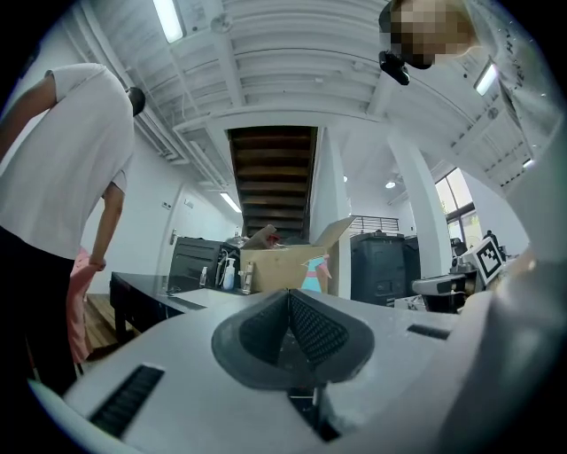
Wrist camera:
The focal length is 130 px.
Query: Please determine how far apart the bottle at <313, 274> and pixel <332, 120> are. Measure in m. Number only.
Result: 1.77
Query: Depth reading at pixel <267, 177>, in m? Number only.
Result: 2.16
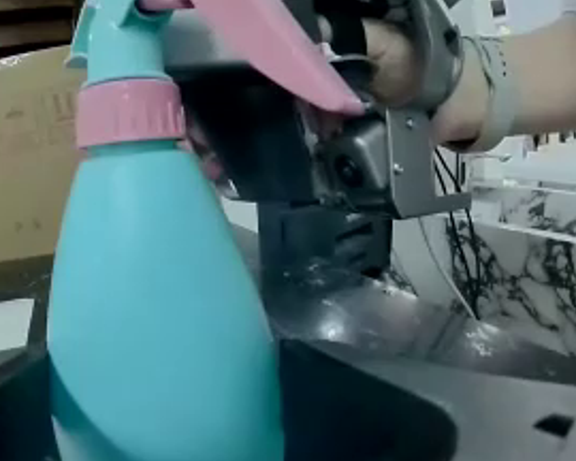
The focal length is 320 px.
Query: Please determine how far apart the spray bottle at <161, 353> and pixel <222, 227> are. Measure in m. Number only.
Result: 0.03
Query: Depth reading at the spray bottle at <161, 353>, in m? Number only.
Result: 0.06
